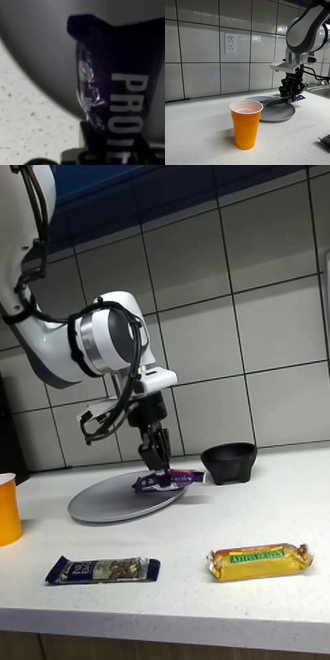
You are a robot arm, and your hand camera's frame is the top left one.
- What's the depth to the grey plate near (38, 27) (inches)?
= 7.4
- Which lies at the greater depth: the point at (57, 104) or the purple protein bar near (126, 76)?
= point at (57, 104)
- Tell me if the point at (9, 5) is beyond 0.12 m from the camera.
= yes
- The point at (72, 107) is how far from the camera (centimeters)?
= 19.8
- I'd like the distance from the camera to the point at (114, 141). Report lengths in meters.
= 0.143
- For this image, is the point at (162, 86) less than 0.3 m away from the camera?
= yes
